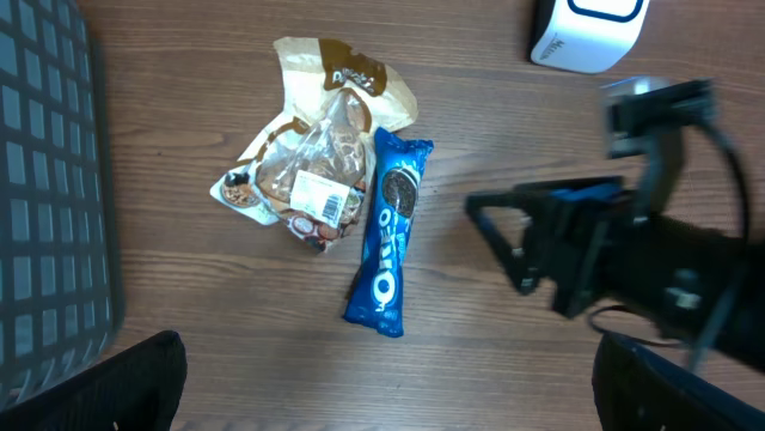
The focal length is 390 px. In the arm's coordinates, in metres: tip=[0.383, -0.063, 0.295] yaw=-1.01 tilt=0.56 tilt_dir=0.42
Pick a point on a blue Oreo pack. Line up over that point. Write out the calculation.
Blue Oreo pack: pixel (375, 304)
Going straight down, the gripper lands at: (355, 277)
Offset right in the image ≈ 0.018 m
Offset up in the image ≈ -0.023 m
Image right, in the arm's axes = (cos(yaw), sin(yaw)) = (cos(-1.01), sin(-1.01)) = (0.532, -0.847)
Image up, in the arm's axes = (-sin(yaw), cos(yaw)) = (0.847, 0.532)
Move = offset right * image right + offset up * image up = 0.018 * (0.532, -0.847) + (-0.023) * (0.847, 0.532) = (-0.010, -0.027) m
Goal = tip + move = (0.383, -0.063) + (-0.010, -0.027) = (0.373, -0.090) m
Distance to move = sqrt((-0.010)^2 + (-0.027)^2) = 0.029 m
Lined up to begin with (within 0.02 m)? 0.029 >= 0.02, so no
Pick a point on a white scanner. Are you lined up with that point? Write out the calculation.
White scanner: pixel (586, 35)
Going straight down, the gripper lands at: (355, 277)
Offset right in the image ≈ 0.216 m
Offset up in the image ≈ 0.236 m
Image right, in the arm's axes = (cos(yaw), sin(yaw)) = (cos(-1.01), sin(-1.01)) = (0.532, -0.847)
Image up, in the arm's axes = (-sin(yaw), cos(yaw)) = (0.847, 0.532)
Move = offset right * image right + offset up * image up = 0.216 * (0.532, -0.847) + 0.236 * (0.847, 0.532) = (0.315, -0.057) m
Goal = tip + move = (0.383, -0.063) + (0.315, -0.057) = (0.698, -0.120) m
Distance to move = sqrt(0.315^2 + (-0.057)^2) = 0.320 m
Lined up (within 0.02 m)? 0.320 >= 0.02, so no
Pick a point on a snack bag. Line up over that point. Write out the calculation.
Snack bag: pixel (325, 70)
Going straight down, the gripper lands at: (355, 277)
Offset right in the image ≈ -0.034 m
Offset up in the image ≈ 0.201 m
Image right, in the arm's axes = (cos(yaw), sin(yaw)) = (cos(-1.01), sin(-1.01)) = (0.532, -0.847)
Image up, in the arm's axes = (-sin(yaw), cos(yaw)) = (0.847, 0.532)
Move = offset right * image right + offset up * image up = -0.034 * (0.532, -0.847) + 0.201 * (0.847, 0.532) = (0.152, 0.136) m
Goal = tip + move = (0.383, -0.063) + (0.152, 0.136) = (0.535, 0.073) m
Distance to move = sqrt(0.152^2 + 0.136^2) = 0.204 m
Lined up to begin with (within 0.02 m)? 0.204 >= 0.02, so no
